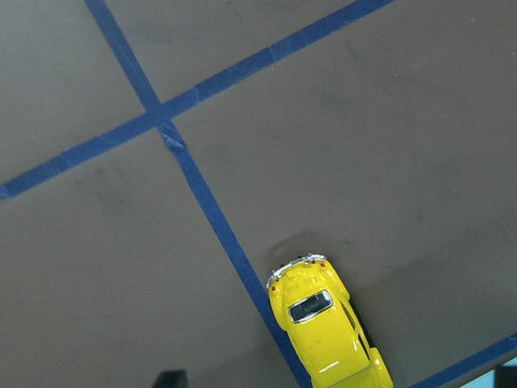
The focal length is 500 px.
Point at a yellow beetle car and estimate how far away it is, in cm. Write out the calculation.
Location: (313, 310)
Endpoints: (296, 352), (359, 320)
Apparent span = √((359 - 296)² + (352 - 320)²) = 71 px
Real span ≈ 4.2 cm
Depth = focal length · real span / apparent span = 500 · 4.2 / 71 = 29.6 cm
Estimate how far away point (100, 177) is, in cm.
30.3
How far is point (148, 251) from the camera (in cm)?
31.2
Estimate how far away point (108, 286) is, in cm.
31.4
